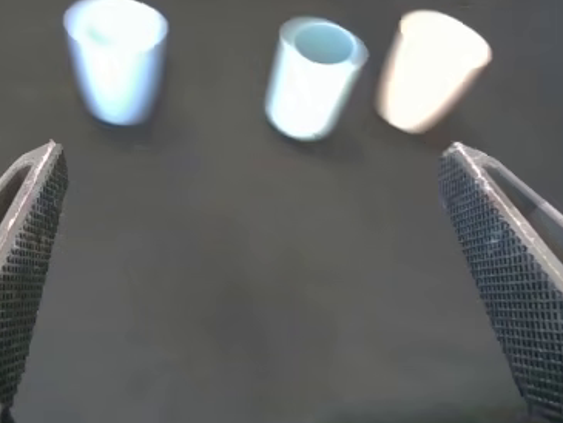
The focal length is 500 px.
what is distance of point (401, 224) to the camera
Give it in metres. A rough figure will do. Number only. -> 0.49
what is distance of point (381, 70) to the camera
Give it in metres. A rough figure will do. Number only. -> 0.62
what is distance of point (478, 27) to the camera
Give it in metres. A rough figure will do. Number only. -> 0.73
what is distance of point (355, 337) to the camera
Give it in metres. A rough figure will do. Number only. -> 0.42
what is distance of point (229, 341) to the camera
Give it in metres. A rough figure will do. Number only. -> 0.39
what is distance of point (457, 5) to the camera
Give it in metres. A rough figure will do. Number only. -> 0.75
